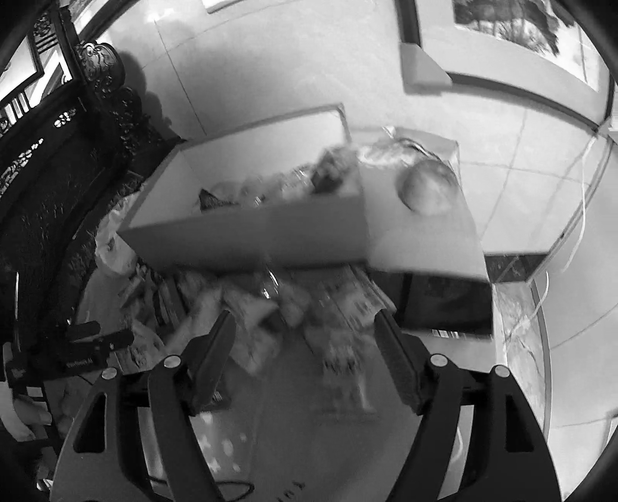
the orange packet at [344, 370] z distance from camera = 184 millimetres
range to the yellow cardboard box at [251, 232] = 237 millimetres
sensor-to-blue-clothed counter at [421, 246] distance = 281 millimetres
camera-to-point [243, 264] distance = 289 millimetres
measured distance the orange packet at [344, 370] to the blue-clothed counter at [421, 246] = 186 millimetres
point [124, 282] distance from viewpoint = 362 millimetres
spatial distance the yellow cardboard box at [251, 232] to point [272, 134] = 225 millimetres
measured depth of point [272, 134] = 370 millimetres
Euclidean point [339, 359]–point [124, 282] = 422 millimetres
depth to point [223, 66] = 365 millimetres
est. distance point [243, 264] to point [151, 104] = 531 millimetres
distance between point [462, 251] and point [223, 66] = 552 millimetres
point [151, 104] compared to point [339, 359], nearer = point [339, 359]
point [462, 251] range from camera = 261 millimetres
